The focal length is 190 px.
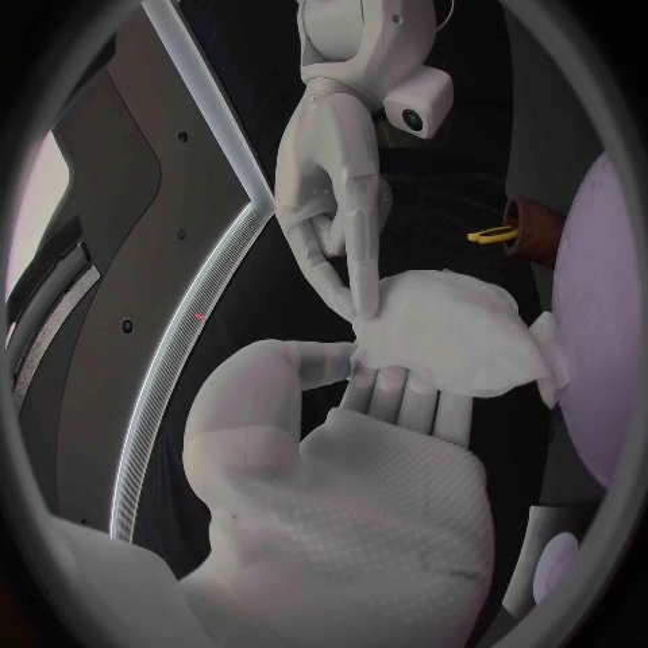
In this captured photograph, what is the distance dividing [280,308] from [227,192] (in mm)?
824

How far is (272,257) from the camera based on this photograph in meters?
1.096

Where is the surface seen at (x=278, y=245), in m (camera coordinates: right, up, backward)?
(-0.320, 0.413, -1.118)

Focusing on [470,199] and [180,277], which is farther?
[180,277]

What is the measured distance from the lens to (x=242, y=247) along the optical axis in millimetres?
1236

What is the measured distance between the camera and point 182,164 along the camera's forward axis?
75.2cm

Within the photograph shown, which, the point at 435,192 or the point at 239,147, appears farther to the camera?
the point at 239,147

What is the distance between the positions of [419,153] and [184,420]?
1839 mm

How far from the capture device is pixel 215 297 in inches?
45.24

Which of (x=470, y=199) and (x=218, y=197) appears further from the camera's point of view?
(x=218, y=197)

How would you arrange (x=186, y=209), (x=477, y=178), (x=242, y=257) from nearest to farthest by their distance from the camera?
(x=477, y=178), (x=186, y=209), (x=242, y=257)

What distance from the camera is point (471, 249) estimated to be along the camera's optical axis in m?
0.570

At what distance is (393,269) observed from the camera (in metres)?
0.689

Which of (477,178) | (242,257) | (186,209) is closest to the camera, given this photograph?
(477,178)

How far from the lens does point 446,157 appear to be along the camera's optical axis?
68.5 cm

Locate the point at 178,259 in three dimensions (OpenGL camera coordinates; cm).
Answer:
(-93.8, 32.7, -90.1)

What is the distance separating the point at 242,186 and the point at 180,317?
847 millimetres

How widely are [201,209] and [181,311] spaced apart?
1.784 ft

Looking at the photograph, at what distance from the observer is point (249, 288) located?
1070 mm

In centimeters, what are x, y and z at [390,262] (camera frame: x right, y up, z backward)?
(25.2, 20.3, -70.3)

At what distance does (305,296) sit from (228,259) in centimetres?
74.1

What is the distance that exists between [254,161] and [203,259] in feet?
2.300

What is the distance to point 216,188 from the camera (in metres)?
0.969
